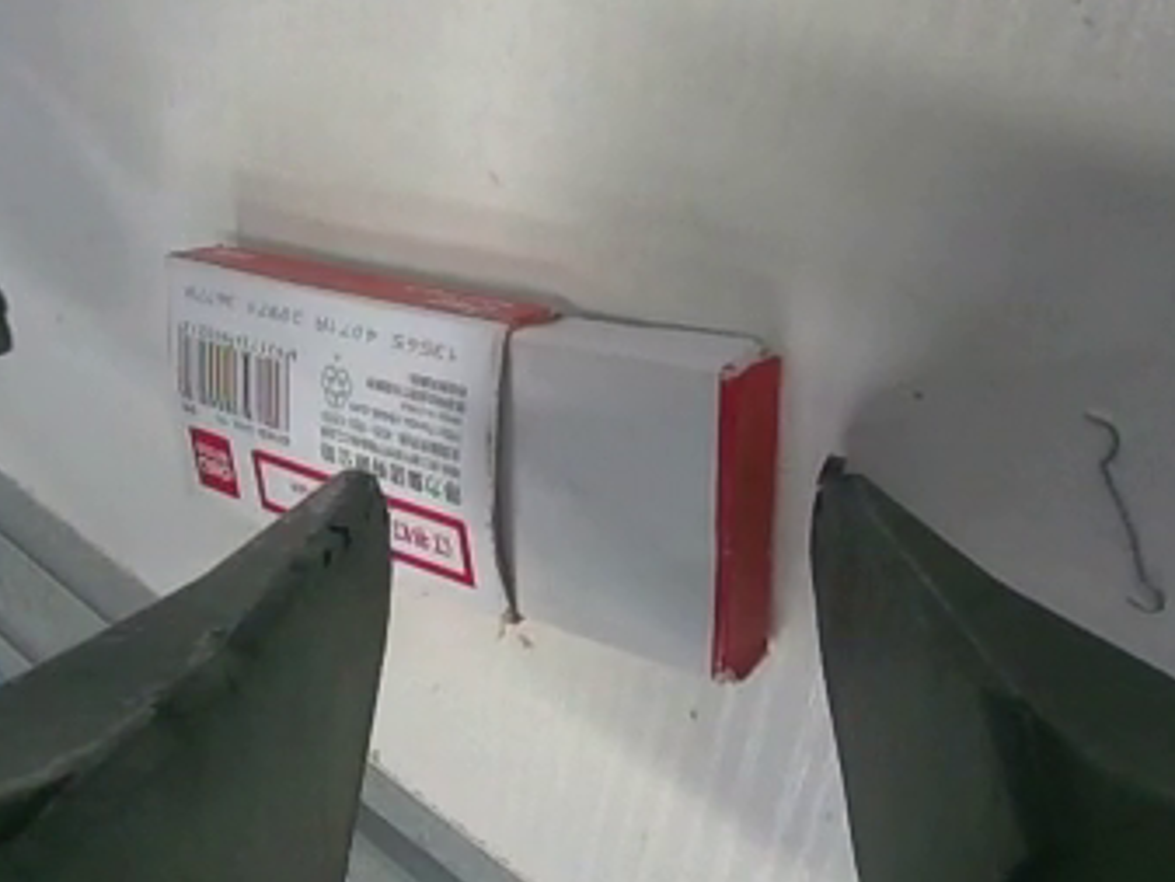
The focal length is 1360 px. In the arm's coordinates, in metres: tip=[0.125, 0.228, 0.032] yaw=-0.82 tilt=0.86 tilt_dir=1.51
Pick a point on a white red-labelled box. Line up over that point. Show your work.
White red-labelled box: pixel (577, 468)
Where the gripper would land: (638, 483)
Gap right in the image ~ -0.008 m
Gap up in the image ~ 0.000 m
Image right, in the arm's axes = (cos(yaw), sin(yaw)) = (cos(-0.82), sin(-0.82)) = (0.682, -0.731)
Image up, in the arm's axes = (-sin(yaw), cos(yaw)) = (0.731, 0.682)
Move = gap right * image right + gap up * image up = -0.008 * (0.682, -0.731) + 0.000 * (0.731, 0.682) = (-0.005, 0.006) m
Target = tip + move = (0.125, 0.228) + (-0.005, 0.006) = (0.120, 0.234) m
Length of the move = sqrt((-0.005)**2 + 0.006**2) = 0.008 m
Lined up before the move (within 0.02 m)? 0.008 < 0.02, so yes
